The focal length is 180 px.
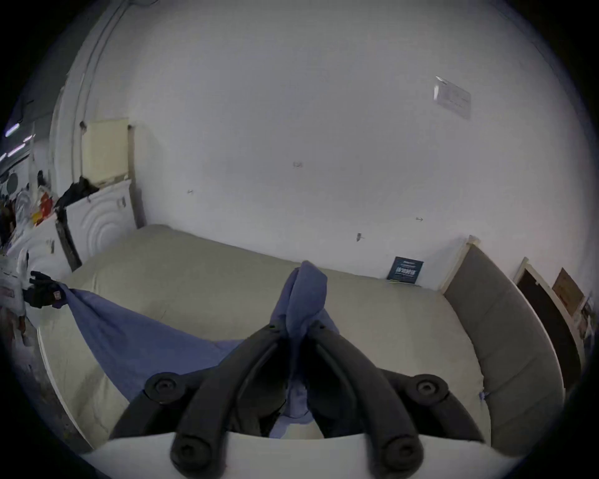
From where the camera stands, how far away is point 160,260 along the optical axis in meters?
0.72

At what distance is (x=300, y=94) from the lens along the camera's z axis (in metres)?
0.59

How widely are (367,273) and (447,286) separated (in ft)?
1.59

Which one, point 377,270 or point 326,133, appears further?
point 377,270

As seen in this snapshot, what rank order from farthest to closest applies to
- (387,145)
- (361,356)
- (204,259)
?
(204,259) > (387,145) > (361,356)

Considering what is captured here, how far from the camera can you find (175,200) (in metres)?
0.96

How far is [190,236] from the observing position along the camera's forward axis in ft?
3.26

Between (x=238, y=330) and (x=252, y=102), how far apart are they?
36.71 inches

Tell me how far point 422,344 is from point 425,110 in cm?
94.5

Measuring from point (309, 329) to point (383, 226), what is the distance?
0.79 meters

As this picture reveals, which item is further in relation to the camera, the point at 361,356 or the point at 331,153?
the point at 331,153

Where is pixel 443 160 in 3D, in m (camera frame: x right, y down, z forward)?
(0.647, -0.358, 0.571)

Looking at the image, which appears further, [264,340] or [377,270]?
[377,270]

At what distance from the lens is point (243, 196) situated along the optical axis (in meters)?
0.85

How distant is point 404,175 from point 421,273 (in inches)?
21.32

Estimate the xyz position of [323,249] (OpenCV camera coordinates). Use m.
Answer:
(0.121, 0.050, 0.890)

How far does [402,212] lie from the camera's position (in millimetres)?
724

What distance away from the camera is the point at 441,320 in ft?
1.83

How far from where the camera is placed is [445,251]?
744mm

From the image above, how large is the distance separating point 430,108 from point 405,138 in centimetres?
21.2

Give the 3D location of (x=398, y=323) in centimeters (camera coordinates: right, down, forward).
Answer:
(38.5, 32.5, 57.0)

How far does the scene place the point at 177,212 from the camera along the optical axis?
39.00 inches

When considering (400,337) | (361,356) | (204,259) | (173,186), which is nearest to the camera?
(361,356)
